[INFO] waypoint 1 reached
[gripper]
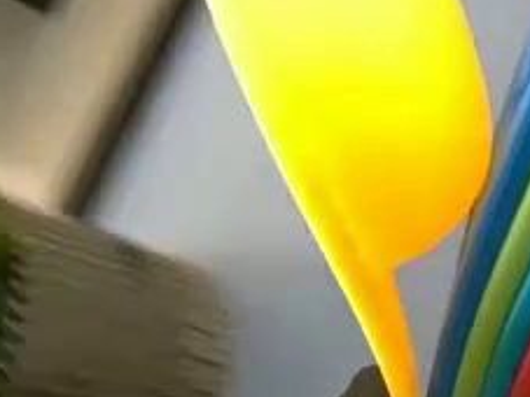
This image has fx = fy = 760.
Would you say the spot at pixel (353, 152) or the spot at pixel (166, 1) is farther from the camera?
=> The spot at pixel (166, 1)
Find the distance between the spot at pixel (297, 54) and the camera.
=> 8.7 cm
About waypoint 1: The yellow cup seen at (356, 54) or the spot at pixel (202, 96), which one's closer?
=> The yellow cup seen at (356, 54)
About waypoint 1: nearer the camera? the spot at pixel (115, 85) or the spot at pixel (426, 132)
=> The spot at pixel (426, 132)
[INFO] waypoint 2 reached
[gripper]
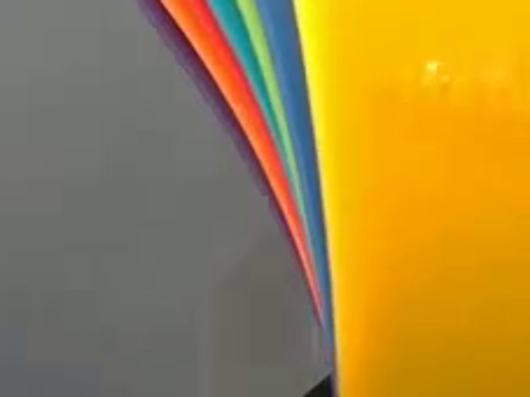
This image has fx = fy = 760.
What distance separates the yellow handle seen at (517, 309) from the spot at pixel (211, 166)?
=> 26.8 cm
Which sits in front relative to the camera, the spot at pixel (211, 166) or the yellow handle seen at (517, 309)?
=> The yellow handle seen at (517, 309)
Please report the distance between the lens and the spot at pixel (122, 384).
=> 32.7 cm
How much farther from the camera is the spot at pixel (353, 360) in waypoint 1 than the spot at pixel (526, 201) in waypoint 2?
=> 28.3 cm
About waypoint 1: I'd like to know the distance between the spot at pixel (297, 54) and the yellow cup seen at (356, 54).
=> 0.7 cm
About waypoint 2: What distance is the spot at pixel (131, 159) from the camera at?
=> 33.0 cm
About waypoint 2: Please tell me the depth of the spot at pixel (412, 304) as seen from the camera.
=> 6.0 cm
